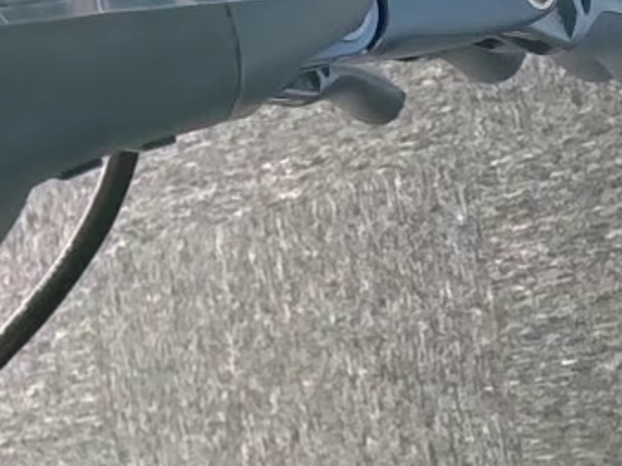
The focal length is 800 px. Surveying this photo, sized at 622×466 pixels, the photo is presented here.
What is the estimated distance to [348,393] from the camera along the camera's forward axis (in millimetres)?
773

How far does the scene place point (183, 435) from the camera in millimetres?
875

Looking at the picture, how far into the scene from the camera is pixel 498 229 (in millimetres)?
704

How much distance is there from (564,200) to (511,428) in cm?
20.9

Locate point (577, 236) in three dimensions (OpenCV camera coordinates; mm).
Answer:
(231, 3, 663)

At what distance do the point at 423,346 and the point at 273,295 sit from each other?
175 millimetres

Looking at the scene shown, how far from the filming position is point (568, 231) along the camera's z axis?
669 mm

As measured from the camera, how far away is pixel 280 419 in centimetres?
81.2

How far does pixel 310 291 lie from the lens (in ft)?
2.651

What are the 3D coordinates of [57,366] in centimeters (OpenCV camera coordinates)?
(-27.9, 15.4, 98.3)

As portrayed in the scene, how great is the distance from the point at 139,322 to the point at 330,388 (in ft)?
0.818

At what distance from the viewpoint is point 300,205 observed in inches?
32.43

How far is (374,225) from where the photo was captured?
0.776m

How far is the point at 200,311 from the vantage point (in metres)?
0.880

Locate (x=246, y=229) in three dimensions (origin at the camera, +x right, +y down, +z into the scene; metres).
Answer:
(-0.061, -0.003, 0.858)

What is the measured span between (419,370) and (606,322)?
18.2 centimetres

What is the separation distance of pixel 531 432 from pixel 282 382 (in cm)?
26.3

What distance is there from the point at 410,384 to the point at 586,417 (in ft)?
0.557
